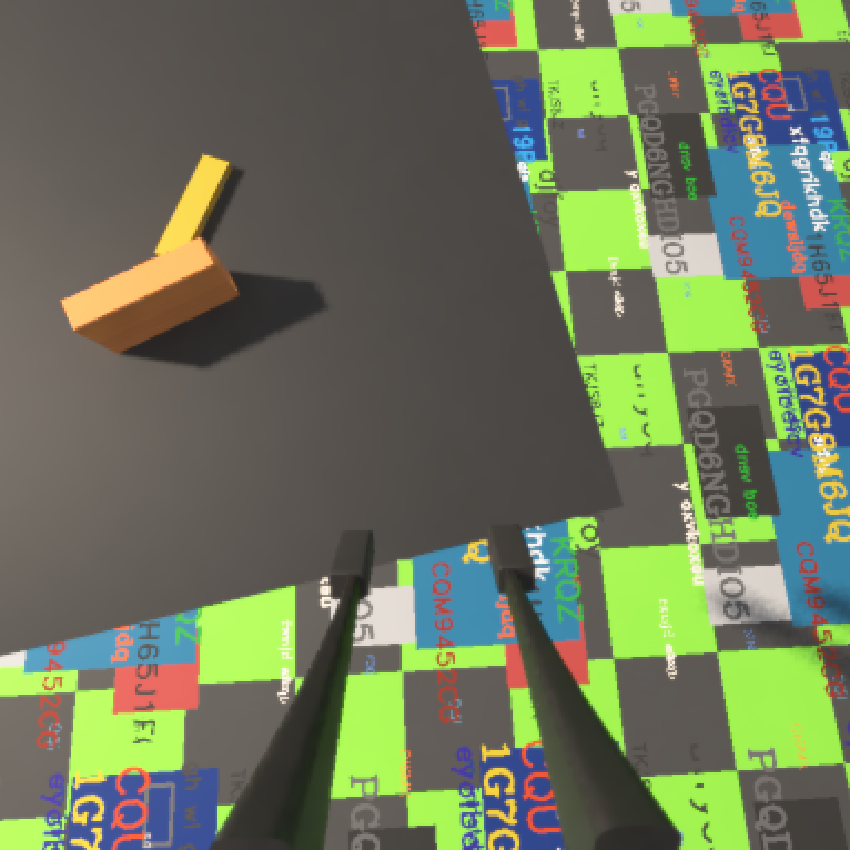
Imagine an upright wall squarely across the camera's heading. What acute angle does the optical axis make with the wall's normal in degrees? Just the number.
79

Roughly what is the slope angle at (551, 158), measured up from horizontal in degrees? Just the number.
0

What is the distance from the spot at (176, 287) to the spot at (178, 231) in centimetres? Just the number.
5.8

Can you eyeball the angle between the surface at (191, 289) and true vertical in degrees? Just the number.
1

